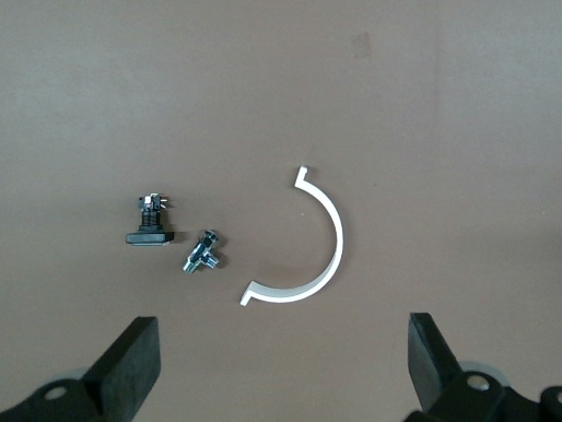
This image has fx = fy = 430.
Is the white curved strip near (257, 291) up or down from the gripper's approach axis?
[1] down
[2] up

[1] down

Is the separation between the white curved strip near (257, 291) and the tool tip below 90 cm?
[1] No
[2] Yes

[2] Yes

